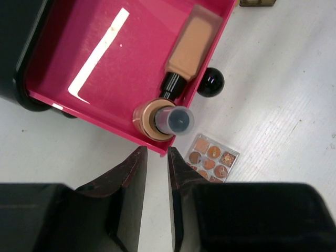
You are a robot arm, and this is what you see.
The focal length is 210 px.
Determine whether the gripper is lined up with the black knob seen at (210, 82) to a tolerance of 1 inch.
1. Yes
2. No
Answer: 2. No
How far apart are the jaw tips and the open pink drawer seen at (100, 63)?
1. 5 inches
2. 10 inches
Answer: 1. 5 inches
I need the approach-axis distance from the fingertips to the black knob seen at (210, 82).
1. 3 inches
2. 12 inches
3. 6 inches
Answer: 1. 3 inches
